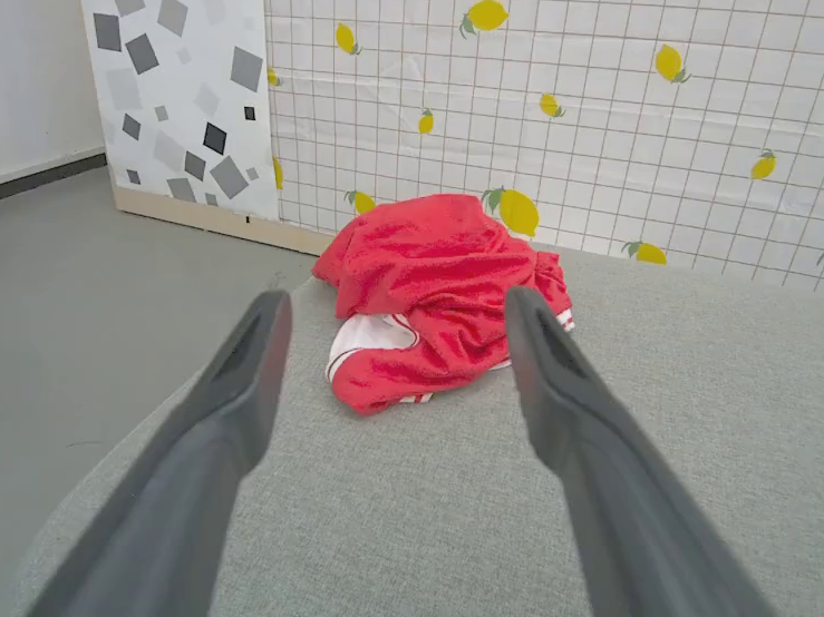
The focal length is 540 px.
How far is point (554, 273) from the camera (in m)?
0.410
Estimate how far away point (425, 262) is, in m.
0.370
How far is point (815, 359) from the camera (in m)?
0.371
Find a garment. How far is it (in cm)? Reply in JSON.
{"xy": [425, 261], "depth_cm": 37.0}
